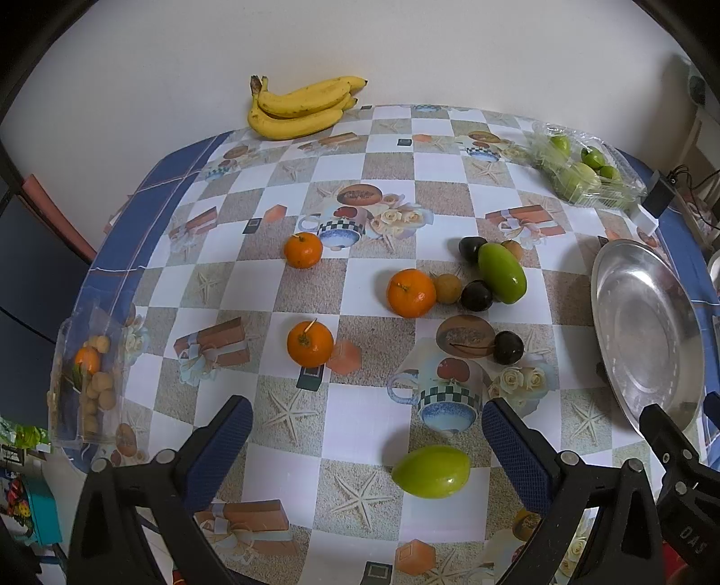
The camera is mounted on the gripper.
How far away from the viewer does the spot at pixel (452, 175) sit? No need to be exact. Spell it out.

thirty-one centimetres

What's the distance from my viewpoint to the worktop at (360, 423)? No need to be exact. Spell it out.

twenty-one centimetres

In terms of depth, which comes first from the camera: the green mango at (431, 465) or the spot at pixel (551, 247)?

the green mango at (431, 465)

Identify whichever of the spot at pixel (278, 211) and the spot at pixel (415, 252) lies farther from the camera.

the spot at pixel (278, 211)

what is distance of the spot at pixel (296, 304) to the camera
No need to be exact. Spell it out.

twenty-six centimetres

